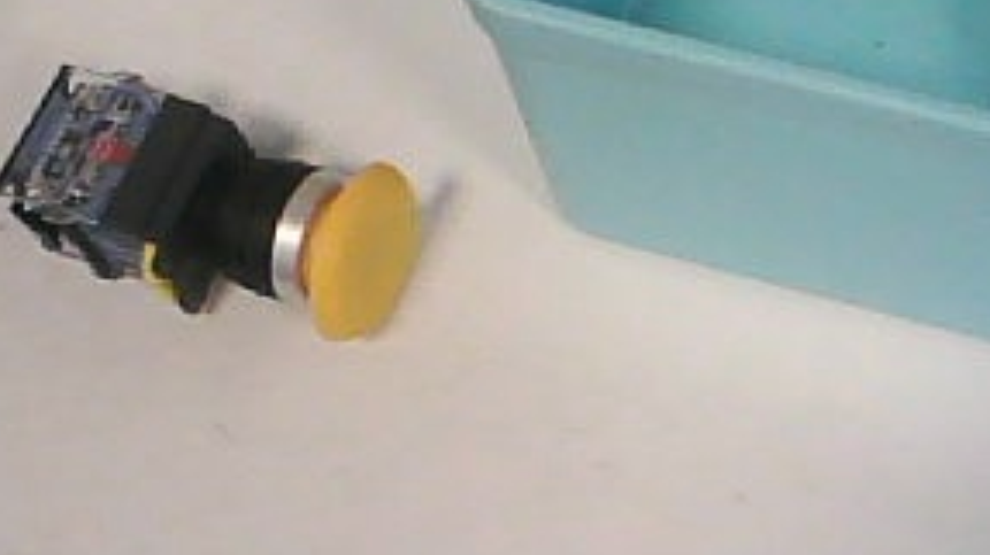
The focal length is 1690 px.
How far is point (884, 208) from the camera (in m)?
0.33
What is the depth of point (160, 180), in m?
0.36
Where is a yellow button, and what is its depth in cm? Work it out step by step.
Position in the image: (363, 239)
Edges: (360, 174), (360, 336)
Size in the image = 336 − 174 = 162 px
Physical size ≈ 3.6 cm
Distance from the camera = focal length × physical size / size in the image = 1690 × 3.6 / 162 = 37.6 cm
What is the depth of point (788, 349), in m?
0.38
